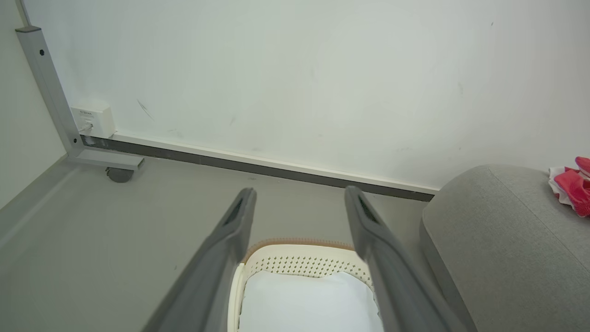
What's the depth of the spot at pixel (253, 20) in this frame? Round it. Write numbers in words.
fifty-four centimetres
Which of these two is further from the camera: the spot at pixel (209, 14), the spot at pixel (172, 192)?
the spot at pixel (172, 192)
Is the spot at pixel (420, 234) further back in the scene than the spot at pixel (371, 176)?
no
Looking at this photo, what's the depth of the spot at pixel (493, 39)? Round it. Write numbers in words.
fifty-five centimetres
